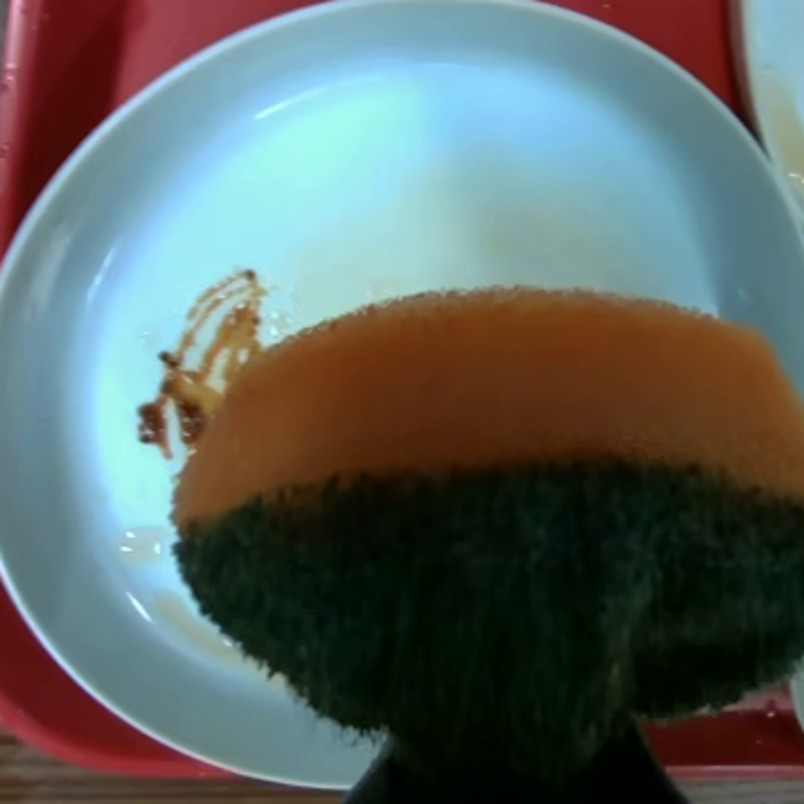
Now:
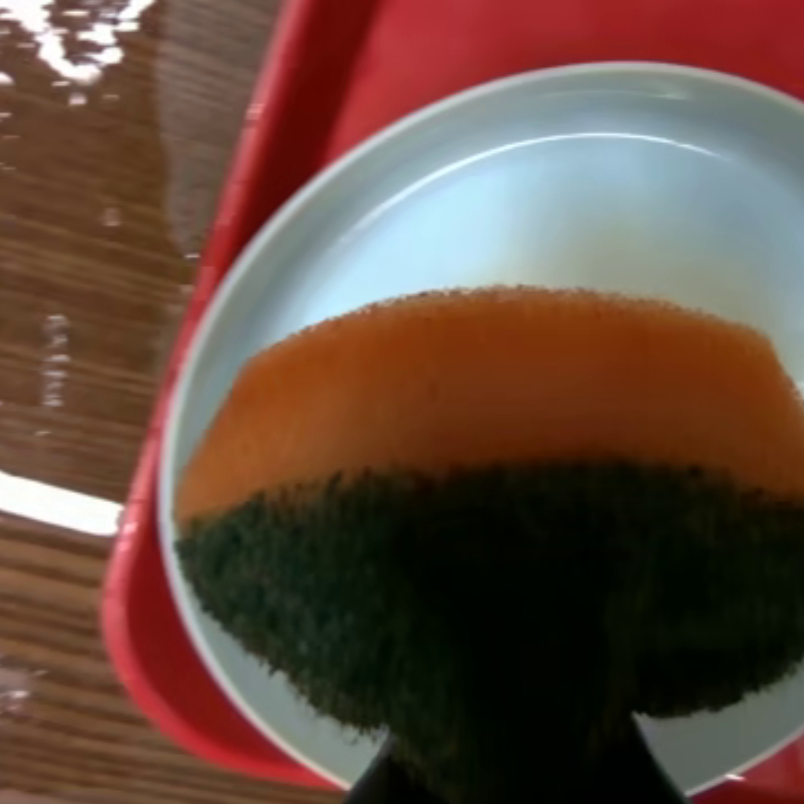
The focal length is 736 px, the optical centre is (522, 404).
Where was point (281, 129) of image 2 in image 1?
[45, 94]
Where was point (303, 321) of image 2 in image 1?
[117, 300]
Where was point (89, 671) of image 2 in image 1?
out of view
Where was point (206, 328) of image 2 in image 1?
out of view
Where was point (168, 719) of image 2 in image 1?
[37, 731]
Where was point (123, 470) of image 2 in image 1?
out of view
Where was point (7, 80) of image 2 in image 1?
out of view
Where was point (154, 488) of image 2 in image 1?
out of view
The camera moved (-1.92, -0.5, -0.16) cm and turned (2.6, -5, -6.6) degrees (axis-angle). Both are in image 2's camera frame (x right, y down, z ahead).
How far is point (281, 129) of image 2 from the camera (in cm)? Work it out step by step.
Match in image 1: (45, 94)
Lens distortion: small
Corrected for the turn = (45, 94) rotated by (-2.6, 5, 6.6) degrees = (173, 101)
Parallax in x = 173 - 281 = -108 px
Pixels from centre = 173 - 522 = -349 px
Depth = (focal length * move right - pixels from centre * move ahead) / parallax = (736 * (-1.92) - (-349) * (-0.16)) / (-108) = (-1413.12 - 55.84) / (-108) = -1468.96 / (-108) = 13.6 cm
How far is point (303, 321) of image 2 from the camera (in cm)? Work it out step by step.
Match in image 1: (117, 300)
Lens distortion: small
Corrected for the turn = (117, 300) rotated by (-2.6, 5, 6.6) degrees = (211, 297)
Parallax in x = 211 - 303 = -92 px
Pixels from centre = 211 - 522 = -311 px
Depth = (focal length * move right - pixels from centre * move ahead) / parallax = (736 * (-1.92) - (-311) * (-0.16)) / (-92) = (-1413.12 - 49.76) / (-92) = -1462.88 / (-92) = 15.9 cm
